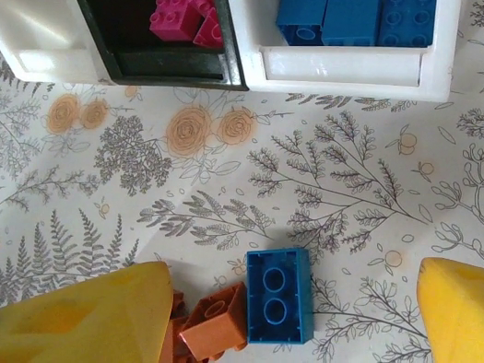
Query: For the small orange-brown plastic brick at x=215, y=328, what's the left/right correction for the gripper?
Result: left: 40 millimetres
Query: Between the blue lego at x=301, y=17 and the blue brick at x=278, y=273, which sits closer to the tool tip?
Result: the blue brick
Query: Robot, how far forward along the approach axis is the small orange-brown plastic brick at x=215, y=328 from your fingertips?
Result: about 60 millimetres
Query: How far above or below the gripper's pointing line is the small orange-brown plastic brick at x=215, y=328 in the wrist camera image?
Result: down: 98 millimetres
